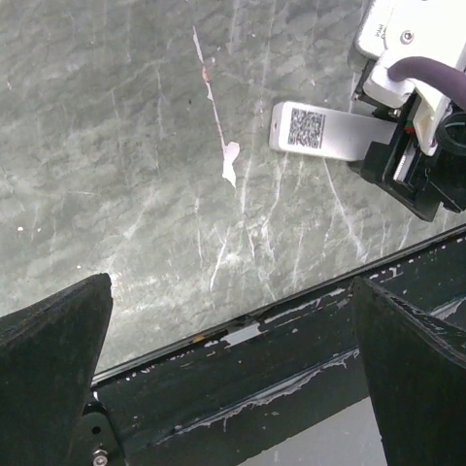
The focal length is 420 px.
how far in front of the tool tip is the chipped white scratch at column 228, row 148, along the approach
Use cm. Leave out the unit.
16.7
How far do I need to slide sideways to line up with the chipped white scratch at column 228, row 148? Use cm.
left by 0.9
